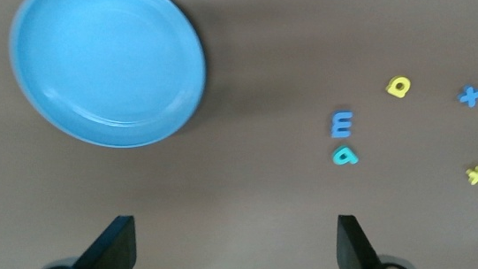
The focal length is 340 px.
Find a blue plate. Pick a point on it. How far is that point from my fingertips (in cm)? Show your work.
Where the fingertips would meet: at (237, 222), depth ≈ 16.4 cm
Blue plate: at (108, 62), depth ≈ 38.3 cm
Ahead = object depth - fingertip depth = 38.3 - 16.4 = 21.9 cm
Right of the fingertips ≈ -15.9 cm
Down from the fingertips ≈ -9.7 cm
Distance = √(ahead² + right² + down²) = √(21.9² + (-15.9)² + (-9.7)²) = 28.7 cm
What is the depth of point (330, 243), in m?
0.526
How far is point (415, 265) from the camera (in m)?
0.562
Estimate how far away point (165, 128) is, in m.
0.400
